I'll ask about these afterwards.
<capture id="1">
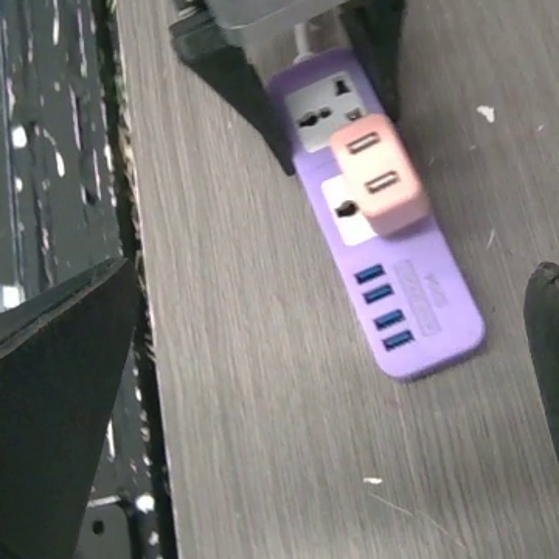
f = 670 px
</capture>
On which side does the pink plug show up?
right
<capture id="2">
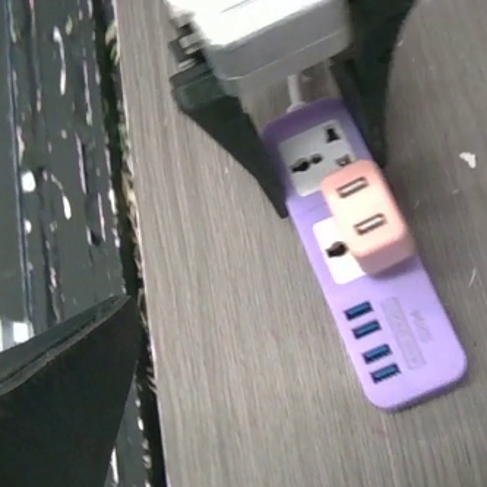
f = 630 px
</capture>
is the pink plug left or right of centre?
right
